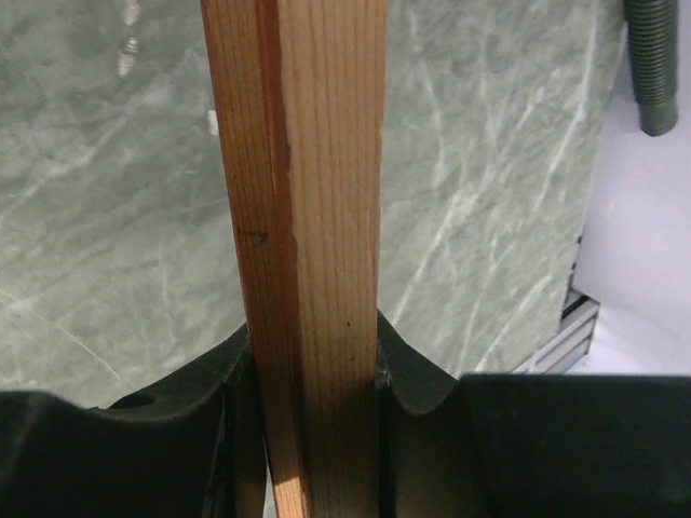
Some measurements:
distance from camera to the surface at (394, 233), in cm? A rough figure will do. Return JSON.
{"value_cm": 23}
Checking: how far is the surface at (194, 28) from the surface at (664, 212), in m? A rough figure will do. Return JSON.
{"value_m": 0.37}
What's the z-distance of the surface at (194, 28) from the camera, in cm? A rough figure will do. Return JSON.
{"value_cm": 14}
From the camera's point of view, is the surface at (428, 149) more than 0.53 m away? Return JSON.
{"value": false}
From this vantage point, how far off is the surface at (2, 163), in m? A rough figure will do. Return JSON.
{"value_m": 0.12}
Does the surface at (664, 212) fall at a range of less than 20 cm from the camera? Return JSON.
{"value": false}
